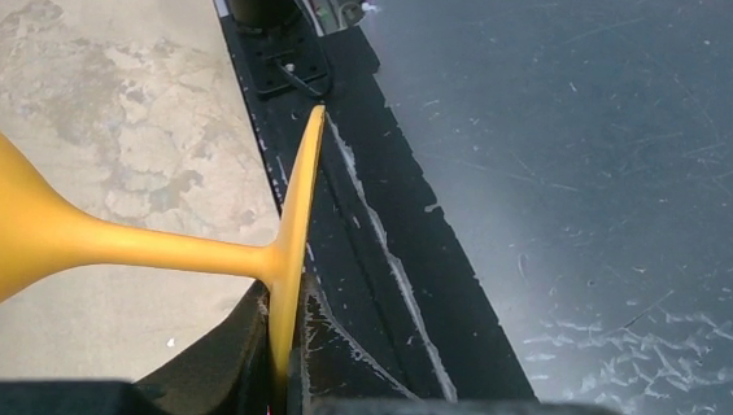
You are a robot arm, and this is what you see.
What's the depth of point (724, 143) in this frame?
Looks like 42.9 cm.
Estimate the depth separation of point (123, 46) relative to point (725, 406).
Around 21.0 cm, I think.
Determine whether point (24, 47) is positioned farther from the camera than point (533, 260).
yes
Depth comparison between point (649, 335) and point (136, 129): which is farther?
My answer is point (136, 129).
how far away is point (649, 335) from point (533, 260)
The distance is about 8.0 cm.
